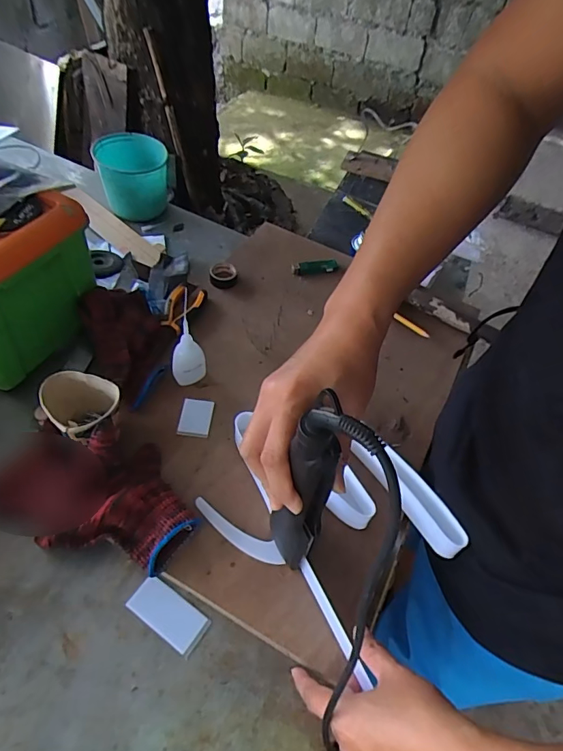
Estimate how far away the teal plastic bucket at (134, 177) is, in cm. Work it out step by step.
Edge pixels: (129, 132), (130, 221)
Real size ~ 16.1 cm
Size in the image = sqrt((130 - 129)**2 + (221 - 132)**2) = 89 px
Focal length ~ 460 px
Depth = focal length * real size / size in the image = 460 * 16.1 / 89 = 83.2 cm
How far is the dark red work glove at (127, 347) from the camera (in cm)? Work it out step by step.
Edge pixels: (129, 291), (128, 407)
Real size ~ 15.8 cm
Size in the image = sqrt((129 - 128)**2 + (407 - 291)**2) = 116 px
Depth = focal length * real size / size in the image = 460 * 15.8 / 116 = 62.7 cm
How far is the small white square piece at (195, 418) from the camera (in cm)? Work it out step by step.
Edge pixels: (199, 399), (192, 436)
Real size ~ 4.8 cm
Size in the image = sqrt((199 - 192)**2 + (436 - 399)**2) = 38 px
Depth = focal length * real size / size in the image = 460 * 4.8 / 38 = 58.1 cm
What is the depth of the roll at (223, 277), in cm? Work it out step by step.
Edge pixels: (209, 275), (238, 275)
Real size ~ 4.7 cm
Size in the image = 238 - 209 = 29 px
Depth = focal length * real size / size in the image = 460 * 4.7 / 29 = 74.6 cm
